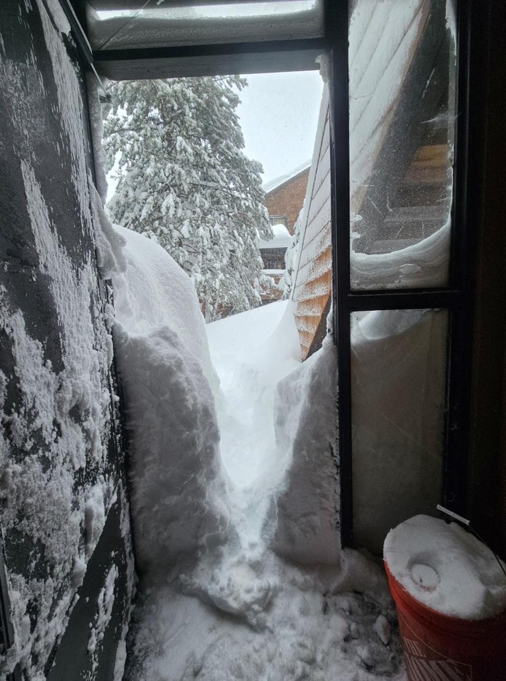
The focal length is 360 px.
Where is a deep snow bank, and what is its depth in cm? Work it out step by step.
Position in the image: (167, 410)
Opposite edges: (145, 238), (184, 557)
Span in the image = √((184 - 145)² + (557 - 238)²) = 321 px
Physical span ≈ 137.1 cm
Distance = focal length × physical span / span in the image = 360 × 137.1 / 321 = 153.8 cm
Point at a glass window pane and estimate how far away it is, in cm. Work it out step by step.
Position in the image: (396, 418)
Opposite edges: (379, 553), (404, 310)
Span in the image = √((404 - 379)² + (553 - 310)²) = 244 px
Physical span ≈ 104.1 cm
Distance = focal length × physical span / span in the image = 360 × 104.1 / 244 = 153.6 cm
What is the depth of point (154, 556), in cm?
155.2
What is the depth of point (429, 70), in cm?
139.1
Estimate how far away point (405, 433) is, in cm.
154.2
